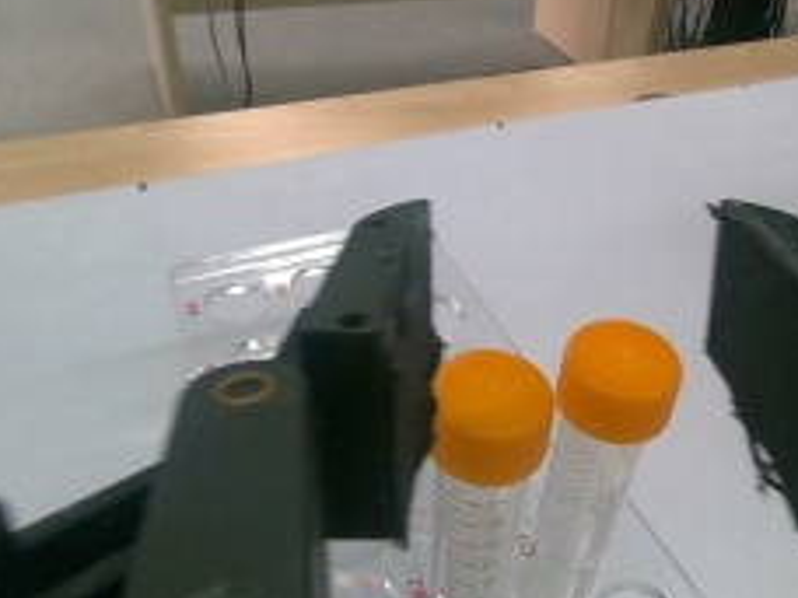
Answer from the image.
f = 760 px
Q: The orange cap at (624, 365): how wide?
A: Approximately 0.019 meters.
